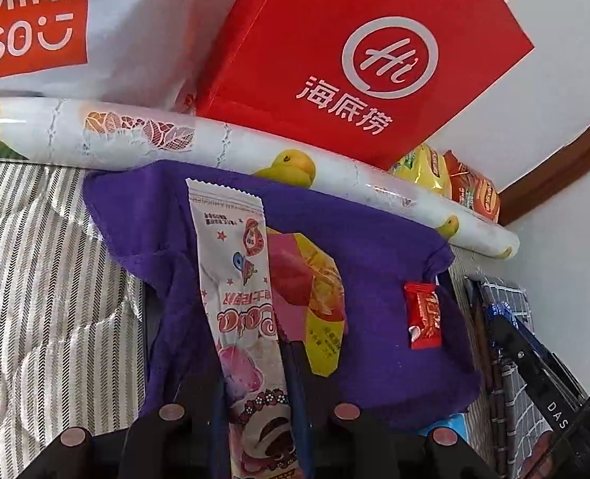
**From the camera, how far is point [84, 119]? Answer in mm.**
~169 mm

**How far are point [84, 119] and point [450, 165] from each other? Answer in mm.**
~540 mm

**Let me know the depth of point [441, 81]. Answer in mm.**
~251 mm

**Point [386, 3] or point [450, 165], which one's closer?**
point [386, 3]

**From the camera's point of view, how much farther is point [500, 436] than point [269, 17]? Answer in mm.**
~128 mm

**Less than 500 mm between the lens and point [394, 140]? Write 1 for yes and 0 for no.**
1

